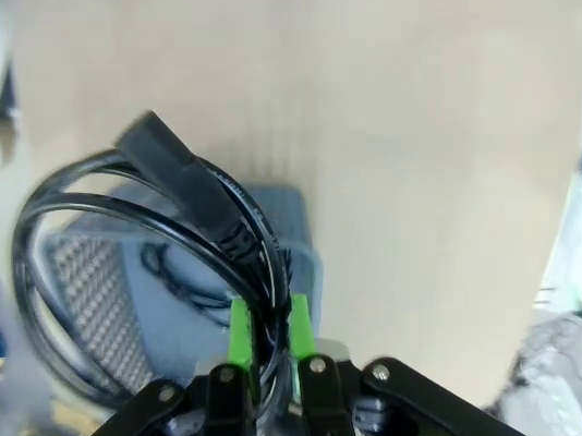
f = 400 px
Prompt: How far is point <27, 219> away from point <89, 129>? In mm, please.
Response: Approximately 239 mm.

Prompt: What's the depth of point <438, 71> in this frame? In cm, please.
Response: Approximately 32.3 cm.

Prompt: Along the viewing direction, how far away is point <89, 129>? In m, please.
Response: Approximately 0.354 m.

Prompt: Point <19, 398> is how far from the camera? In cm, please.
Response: Approximately 215.3 cm.

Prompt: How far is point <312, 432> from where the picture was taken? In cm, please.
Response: Approximately 8.1 cm.

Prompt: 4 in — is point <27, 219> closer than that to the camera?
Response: No.

